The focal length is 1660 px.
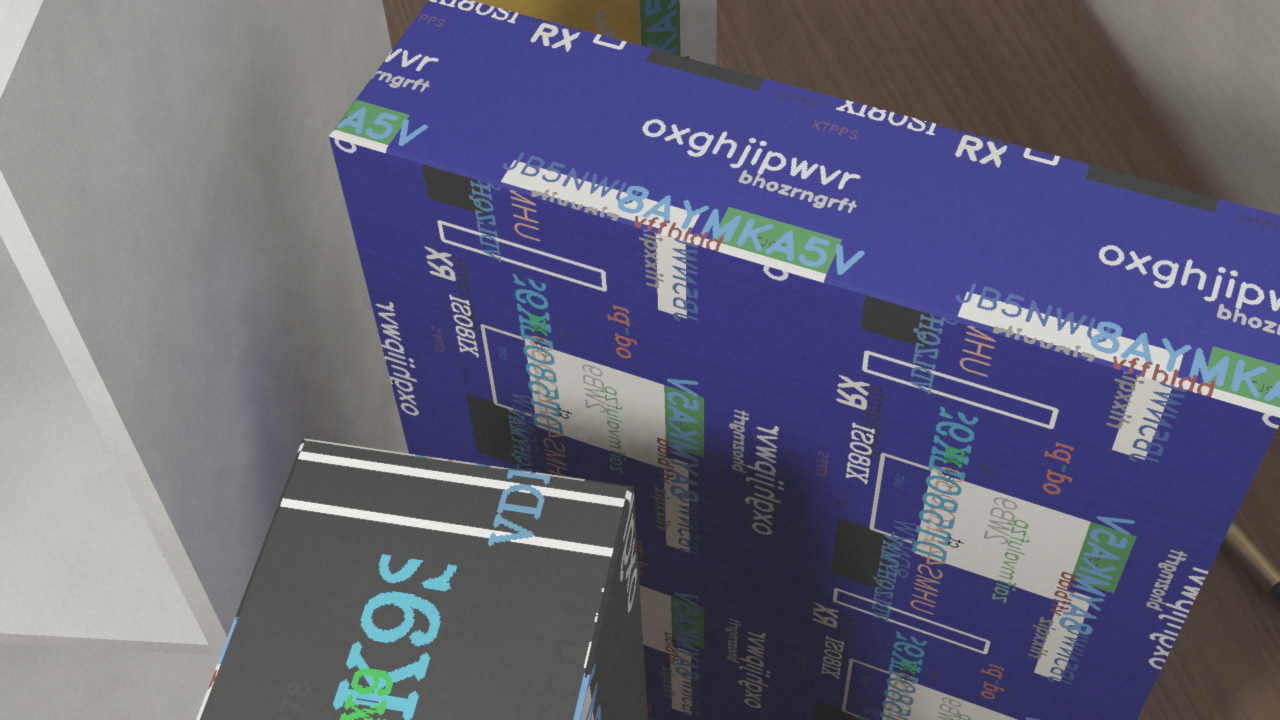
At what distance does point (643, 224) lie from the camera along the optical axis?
34.2cm

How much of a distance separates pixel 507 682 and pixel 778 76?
21.10 inches

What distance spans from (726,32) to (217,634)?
46.2 cm

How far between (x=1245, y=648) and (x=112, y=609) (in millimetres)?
380

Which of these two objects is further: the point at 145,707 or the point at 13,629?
the point at 145,707

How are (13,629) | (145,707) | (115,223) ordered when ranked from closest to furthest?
1. (115,223)
2. (13,629)
3. (145,707)

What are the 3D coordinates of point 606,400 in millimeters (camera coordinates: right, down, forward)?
(-8, 10, 398)

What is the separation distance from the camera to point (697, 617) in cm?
46.5

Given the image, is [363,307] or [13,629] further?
[363,307]

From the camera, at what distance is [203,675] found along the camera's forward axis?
569 millimetres

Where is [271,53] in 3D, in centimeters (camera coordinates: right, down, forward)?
(-8.8, -7.3, 39.7)

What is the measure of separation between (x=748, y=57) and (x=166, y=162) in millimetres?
460

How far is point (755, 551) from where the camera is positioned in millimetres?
424

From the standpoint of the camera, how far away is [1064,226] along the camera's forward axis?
0.338 m

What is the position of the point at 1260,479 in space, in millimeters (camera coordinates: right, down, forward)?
(229, 44, 612)

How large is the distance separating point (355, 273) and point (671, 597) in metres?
0.133

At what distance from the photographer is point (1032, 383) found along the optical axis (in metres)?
0.330

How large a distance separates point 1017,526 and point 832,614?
0.078m

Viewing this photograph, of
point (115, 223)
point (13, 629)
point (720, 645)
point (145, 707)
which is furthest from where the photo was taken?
point (145, 707)

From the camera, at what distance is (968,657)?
422mm

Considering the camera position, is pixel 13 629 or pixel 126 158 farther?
pixel 13 629

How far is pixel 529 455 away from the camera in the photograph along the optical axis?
1.421ft

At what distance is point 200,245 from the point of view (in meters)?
0.353
